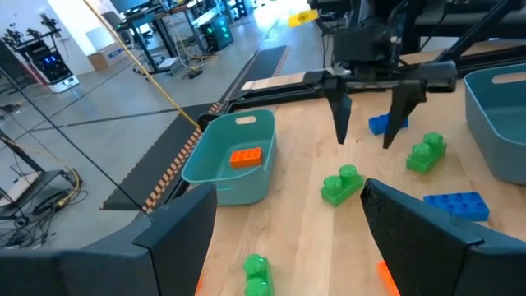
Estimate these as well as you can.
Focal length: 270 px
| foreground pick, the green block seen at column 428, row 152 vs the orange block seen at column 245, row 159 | green block |
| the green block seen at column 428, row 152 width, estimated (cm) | 4.4 |
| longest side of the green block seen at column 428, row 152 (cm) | 6.7 |
